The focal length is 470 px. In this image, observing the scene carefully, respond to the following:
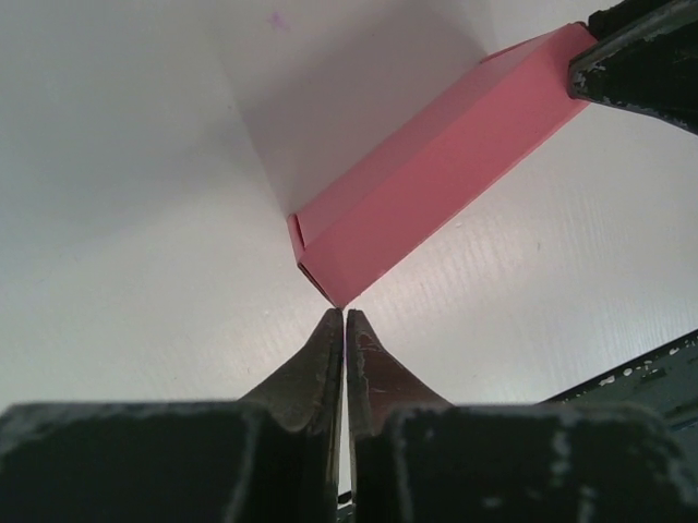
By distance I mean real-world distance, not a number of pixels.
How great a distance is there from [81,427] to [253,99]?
0.681ft

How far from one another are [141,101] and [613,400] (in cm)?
32.5

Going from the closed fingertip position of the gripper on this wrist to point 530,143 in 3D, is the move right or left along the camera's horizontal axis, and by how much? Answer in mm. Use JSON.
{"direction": "right", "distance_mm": 63}

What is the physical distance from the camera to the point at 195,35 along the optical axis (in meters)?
0.208

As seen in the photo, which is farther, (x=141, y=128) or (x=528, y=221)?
(x=528, y=221)

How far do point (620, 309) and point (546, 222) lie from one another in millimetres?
80

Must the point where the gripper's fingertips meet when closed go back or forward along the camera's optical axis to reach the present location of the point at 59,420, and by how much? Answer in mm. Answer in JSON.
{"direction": "back", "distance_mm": 116}

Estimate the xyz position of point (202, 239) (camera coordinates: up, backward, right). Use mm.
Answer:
(11, -233, -73)

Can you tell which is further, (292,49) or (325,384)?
(292,49)

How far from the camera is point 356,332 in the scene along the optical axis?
0.386 feet

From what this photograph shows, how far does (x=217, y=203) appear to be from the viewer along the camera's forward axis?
9.02 inches

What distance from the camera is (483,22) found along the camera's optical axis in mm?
227

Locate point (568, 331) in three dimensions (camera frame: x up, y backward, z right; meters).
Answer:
(-0.043, -0.285, 0.134)

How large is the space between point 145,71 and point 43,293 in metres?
0.118

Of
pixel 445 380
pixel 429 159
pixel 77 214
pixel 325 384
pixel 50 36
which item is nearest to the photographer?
pixel 325 384

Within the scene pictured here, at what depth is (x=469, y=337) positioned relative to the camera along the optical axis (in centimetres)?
27.4

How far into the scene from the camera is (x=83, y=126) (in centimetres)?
21.0

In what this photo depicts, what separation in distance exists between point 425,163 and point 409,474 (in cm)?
13.5

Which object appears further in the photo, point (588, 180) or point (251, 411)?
point (588, 180)

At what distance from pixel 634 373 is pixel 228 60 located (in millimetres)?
302

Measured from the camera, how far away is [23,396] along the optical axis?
23.9 cm

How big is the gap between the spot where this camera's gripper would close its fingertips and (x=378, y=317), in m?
0.113

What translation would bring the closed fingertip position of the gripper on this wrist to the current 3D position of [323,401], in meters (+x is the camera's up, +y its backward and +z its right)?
(-0.005, 0.072, -0.003)

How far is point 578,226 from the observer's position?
266 millimetres

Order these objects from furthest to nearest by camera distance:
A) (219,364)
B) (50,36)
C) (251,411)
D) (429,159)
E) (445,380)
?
1. (445,380)
2. (219,364)
3. (50,36)
4. (429,159)
5. (251,411)

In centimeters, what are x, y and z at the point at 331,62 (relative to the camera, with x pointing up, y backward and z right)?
(9.4, -22.1, -0.9)

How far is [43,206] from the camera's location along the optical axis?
0.709ft
